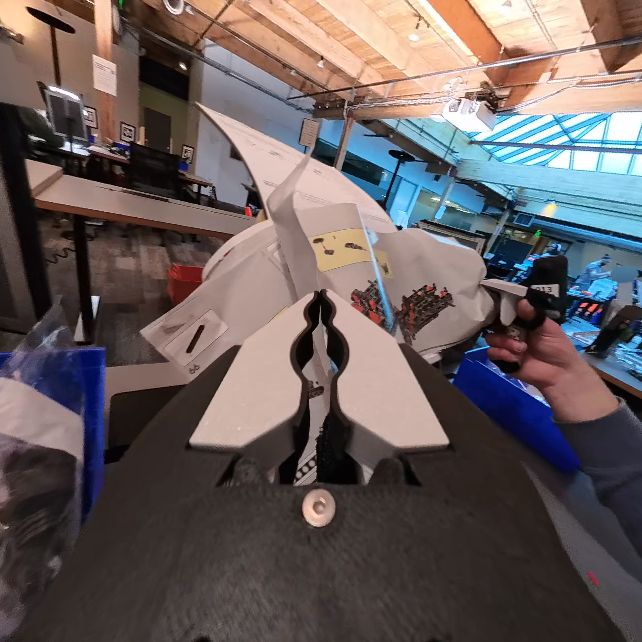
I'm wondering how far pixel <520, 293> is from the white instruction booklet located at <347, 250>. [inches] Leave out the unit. 10.5
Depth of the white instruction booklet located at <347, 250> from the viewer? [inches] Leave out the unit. 11.5
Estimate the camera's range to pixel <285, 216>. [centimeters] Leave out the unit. 16.4
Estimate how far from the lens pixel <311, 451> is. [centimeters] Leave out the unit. 23.8
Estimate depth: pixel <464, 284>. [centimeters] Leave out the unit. 38.2
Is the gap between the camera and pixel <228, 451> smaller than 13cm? yes
